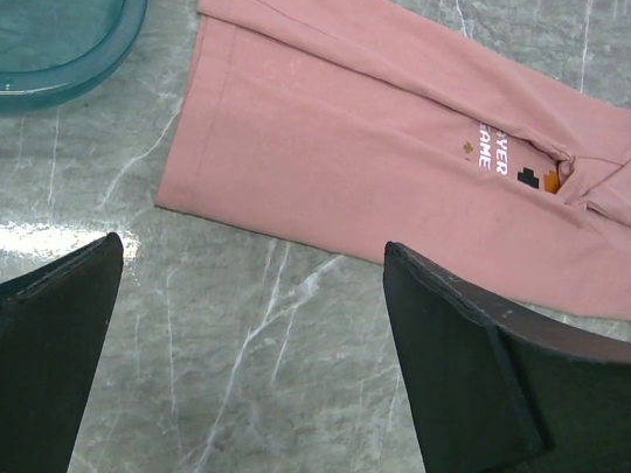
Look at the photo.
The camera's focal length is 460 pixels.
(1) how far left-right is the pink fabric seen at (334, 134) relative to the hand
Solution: Right 60 millimetres.
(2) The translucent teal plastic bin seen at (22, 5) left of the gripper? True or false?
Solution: True.
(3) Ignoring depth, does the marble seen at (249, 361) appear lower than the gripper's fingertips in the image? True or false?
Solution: True.
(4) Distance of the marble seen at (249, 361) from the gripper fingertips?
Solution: 215 millimetres.
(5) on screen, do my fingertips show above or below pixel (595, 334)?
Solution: Above.
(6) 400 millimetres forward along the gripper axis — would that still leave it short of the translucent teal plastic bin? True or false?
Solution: False.
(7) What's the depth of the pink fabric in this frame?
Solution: 399 millimetres.
